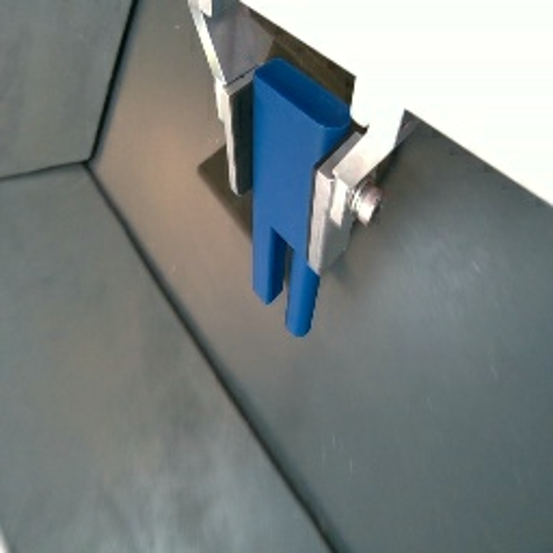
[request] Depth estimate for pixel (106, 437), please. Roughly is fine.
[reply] 31 centimeters.
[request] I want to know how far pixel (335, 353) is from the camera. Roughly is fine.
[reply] 27 centimeters.
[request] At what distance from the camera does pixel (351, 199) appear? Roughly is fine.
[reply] 10 centimeters.
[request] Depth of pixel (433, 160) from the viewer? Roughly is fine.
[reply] 22 centimeters.
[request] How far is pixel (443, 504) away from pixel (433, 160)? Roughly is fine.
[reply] 18 centimeters.
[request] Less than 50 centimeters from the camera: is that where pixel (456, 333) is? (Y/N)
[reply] Y.
